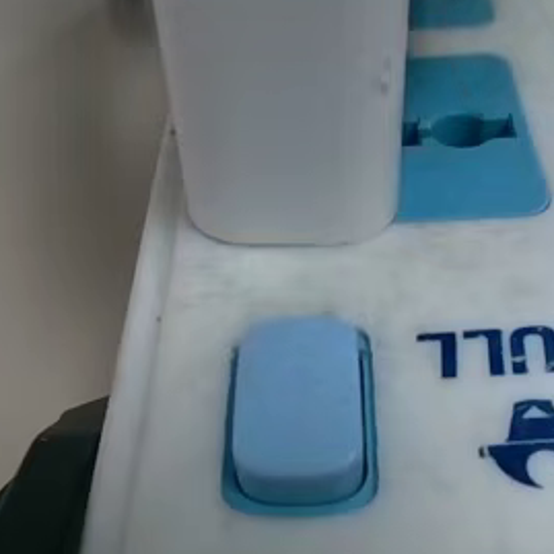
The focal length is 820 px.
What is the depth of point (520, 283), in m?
0.08
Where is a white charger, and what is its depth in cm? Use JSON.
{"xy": [272, 36], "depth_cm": 6.8}
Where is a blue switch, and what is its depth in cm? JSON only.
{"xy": [299, 408], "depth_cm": 6.9}
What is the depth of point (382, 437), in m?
0.07
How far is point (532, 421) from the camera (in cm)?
7.0
